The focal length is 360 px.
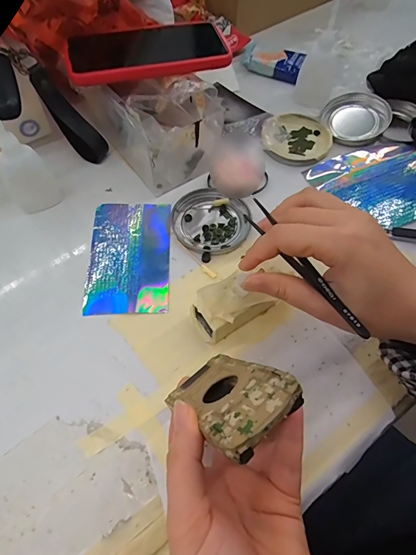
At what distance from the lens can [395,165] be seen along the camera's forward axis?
15.56 inches

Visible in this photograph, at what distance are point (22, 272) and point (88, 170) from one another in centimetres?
14.0

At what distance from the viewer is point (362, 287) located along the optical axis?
0.725ft

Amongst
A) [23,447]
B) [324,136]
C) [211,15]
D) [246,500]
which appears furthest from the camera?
[211,15]

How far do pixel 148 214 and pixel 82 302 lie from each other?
11.3 centimetres

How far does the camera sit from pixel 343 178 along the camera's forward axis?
392 mm

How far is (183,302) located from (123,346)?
6.4 cm

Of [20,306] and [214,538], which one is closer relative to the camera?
[214,538]

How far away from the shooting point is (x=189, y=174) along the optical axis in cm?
40.0

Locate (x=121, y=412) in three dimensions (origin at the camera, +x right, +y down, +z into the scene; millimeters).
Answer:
(-66, 104, 278)

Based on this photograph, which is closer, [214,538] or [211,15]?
[214,538]

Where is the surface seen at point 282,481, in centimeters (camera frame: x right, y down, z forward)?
(4.1, 11.2, 19.8)

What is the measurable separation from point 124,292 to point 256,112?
0.943 feet

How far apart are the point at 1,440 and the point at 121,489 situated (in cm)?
9.7

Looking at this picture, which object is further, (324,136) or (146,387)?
(324,136)

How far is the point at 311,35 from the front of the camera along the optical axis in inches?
21.93

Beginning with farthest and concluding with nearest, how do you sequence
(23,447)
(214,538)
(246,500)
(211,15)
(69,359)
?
(211,15)
(69,359)
(23,447)
(246,500)
(214,538)

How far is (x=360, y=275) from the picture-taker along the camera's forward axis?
0.220 m

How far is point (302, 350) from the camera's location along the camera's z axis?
0.304 m

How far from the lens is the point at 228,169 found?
37.6 centimetres

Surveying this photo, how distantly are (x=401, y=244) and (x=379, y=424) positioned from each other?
0.181 metres

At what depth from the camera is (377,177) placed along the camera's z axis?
15.34 inches

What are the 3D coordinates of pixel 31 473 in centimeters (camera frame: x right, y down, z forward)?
(-12.5, 13.9, 25.6)
